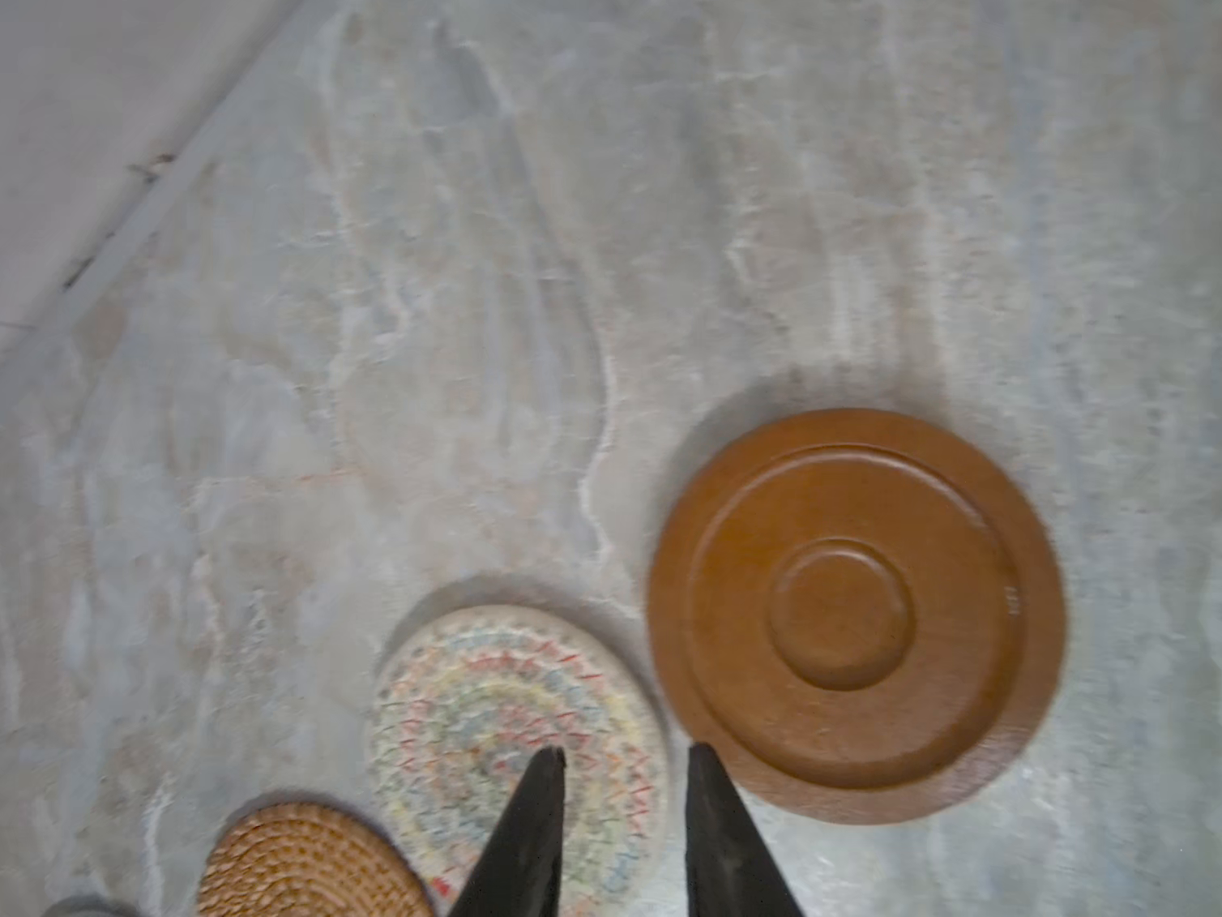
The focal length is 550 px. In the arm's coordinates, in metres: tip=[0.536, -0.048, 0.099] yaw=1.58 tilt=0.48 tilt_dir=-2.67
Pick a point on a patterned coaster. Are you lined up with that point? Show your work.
Patterned coaster: pixel (497, 685)
Spot straight below the gripper: (675, 628)
Gap right in the image ≈ -0.059 m
Gap up in the image ≈ -0.023 m
Image right, in the arm's axes = (cos(yaw), sin(yaw)) = (cos(1.58), sin(1.58)) = (-0.009, 1.000)
Image up, in the arm's axes = (-sin(yaw), cos(yaw)) = (-1.000, -0.009)
Move = gap right * image right + gap up * image up = -0.059 * (-0.009, 1.000) + (-0.023) * (-1.000, -0.009) = (0.024, -0.059) m
Goal = tip + move = (0.536, -0.048) + (0.024, -0.059) = (0.560, -0.107) m
Length of the move = sqrt(0.024^2 + (-0.059)^2) = 0.064 m
Lined up (within 0.02 m)? 0.064 >= 0.02, so no
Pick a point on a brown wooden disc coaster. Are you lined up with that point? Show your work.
Brown wooden disc coaster: pixel (854, 610)
Spot straight below the gripper: (675, 628)
Gap right in the image ≈ 0.051 m
Gap up in the image ≈ 0.008 m
Image right, in the arm's axes = (cos(yaw), sin(yaw)) = (cos(1.58), sin(1.58)) = (-0.009, 1.000)
Image up, in the arm's axes = (-sin(yaw), cos(yaw)) = (-1.000, -0.009)
Move = gap right * image right + gap up * image up = 0.051 * (-0.009, 1.000) + 0.008 * (-1.000, -0.009) = (-0.008, 0.051) m
Goal = tip + move = (0.536, -0.048) + (-0.008, 0.051) = (0.528, 0.003) m
Length of the move = sqrt((-0.008)^2 + 0.051^2) = 0.052 m
Lined up (within 0.02 m)? 0.052 >= 0.02, so no
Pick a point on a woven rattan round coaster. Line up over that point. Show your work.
Woven rattan round coaster: pixel (303, 861)
Spot straight below the gripper: (675, 628)
Gap right in the image ≈ -0.143 m
Gap up in the image ≈ -0.098 m
Image right, in the arm's axes = (cos(yaw), sin(yaw)) = (cos(1.58), sin(1.58)) = (-0.009, 1.000)
Image up, in the arm's axes = (-sin(yaw), cos(yaw)) = (-1.000, -0.009)
Move = gap right * image right + gap up * image up = -0.143 * (-0.009, 1.000) + (-0.098) * (-1.000, -0.009) = (0.099, -0.142) m
Goal = tip + move = (0.536, -0.048) + (0.099, -0.142) = (0.635, -0.190) m
Length of the move = sqrt(0.099^2 + (-0.142)^2) = 0.173 m
Lined up already (within 0.02 m)? 0.173 >= 0.02, so no
